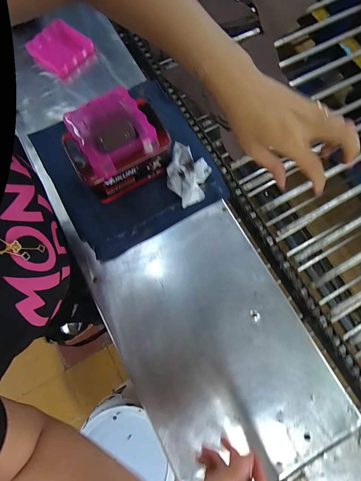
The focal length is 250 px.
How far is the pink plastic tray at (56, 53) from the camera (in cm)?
54.4
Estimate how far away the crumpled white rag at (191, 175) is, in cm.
46.4
